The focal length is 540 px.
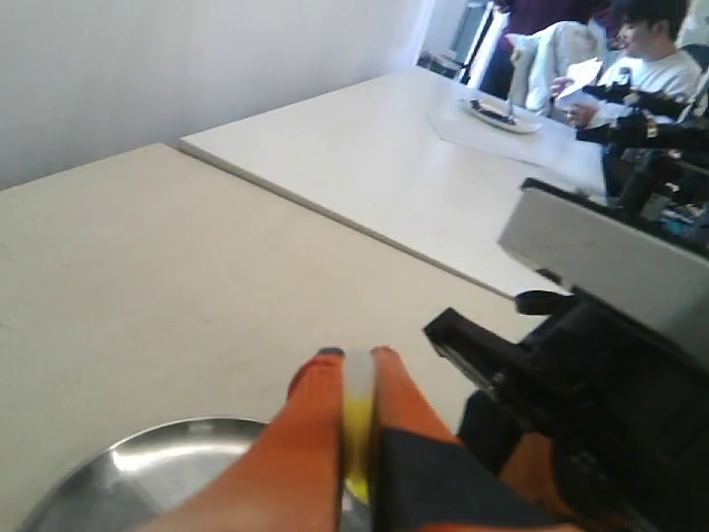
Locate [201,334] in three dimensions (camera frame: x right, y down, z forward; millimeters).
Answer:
(-148, 91, 534)

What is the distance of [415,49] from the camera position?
193.7 centimetres

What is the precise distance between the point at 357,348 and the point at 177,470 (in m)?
0.234

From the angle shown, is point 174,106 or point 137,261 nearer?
point 137,261

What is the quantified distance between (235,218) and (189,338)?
25.1 cm

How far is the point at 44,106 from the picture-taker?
707 millimetres

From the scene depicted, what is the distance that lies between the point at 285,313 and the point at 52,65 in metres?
0.434

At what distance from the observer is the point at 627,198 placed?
1286mm

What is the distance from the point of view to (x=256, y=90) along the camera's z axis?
3.651 feet

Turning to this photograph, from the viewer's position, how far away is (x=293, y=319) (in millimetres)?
596

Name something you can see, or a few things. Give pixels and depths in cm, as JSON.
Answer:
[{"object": "stick", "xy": [357, 411], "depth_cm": 9.5}]

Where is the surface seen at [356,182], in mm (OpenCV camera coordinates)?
(6, -104, 962)

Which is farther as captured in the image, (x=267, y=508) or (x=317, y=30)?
(x=317, y=30)

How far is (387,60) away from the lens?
1735mm

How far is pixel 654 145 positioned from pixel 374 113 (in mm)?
652

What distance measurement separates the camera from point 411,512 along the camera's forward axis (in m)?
0.062

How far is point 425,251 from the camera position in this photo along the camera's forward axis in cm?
82.5

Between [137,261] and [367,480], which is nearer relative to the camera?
[367,480]
